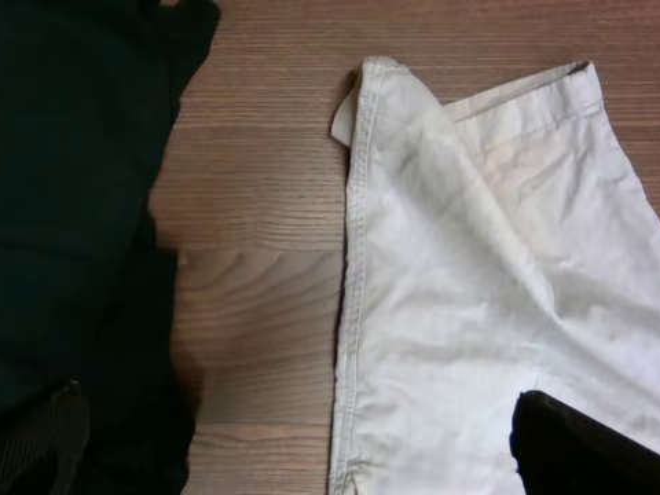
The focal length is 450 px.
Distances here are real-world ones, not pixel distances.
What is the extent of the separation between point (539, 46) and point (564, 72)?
0.089 feet

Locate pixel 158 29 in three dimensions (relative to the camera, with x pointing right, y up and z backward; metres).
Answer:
(-0.115, 0.146, -0.292)

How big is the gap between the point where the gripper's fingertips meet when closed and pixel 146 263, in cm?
23.1

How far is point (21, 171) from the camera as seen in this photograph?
0.275 meters

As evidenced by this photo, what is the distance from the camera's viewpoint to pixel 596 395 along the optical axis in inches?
13.57

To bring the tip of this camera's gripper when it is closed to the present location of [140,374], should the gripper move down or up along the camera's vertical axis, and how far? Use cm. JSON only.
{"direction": "down", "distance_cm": 5.0}

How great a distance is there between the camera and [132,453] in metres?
0.281

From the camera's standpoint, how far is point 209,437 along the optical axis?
0.314 metres

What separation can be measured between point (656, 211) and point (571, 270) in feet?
0.268

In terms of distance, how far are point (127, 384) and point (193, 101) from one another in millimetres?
201

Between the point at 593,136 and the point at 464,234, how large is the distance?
0.123 meters

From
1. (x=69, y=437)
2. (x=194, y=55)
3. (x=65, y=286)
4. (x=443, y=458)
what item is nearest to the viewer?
(x=69, y=437)

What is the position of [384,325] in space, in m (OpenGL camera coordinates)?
(0.039, -0.056, -0.328)

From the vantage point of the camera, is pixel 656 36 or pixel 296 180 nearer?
pixel 296 180

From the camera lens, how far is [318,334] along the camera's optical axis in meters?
0.323

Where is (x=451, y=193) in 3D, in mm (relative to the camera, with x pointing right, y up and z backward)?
(88, 40, -331)

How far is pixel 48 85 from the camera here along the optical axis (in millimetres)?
277

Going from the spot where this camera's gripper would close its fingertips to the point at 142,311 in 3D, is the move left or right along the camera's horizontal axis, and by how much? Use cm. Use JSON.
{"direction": "left", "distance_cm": 11.9}

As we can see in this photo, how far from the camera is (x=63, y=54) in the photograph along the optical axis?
0.278m

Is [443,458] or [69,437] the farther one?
[443,458]

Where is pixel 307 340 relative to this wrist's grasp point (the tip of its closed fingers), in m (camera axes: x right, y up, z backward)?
(-0.010, -0.033, -0.227)

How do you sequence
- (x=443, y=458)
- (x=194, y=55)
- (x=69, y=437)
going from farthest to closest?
(x=443, y=458), (x=194, y=55), (x=69, y=437)

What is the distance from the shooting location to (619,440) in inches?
2.84

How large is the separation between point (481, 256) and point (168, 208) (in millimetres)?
230

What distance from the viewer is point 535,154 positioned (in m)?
0.341

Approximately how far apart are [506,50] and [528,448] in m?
0.325

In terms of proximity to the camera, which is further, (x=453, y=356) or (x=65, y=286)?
(x=453, y=356)
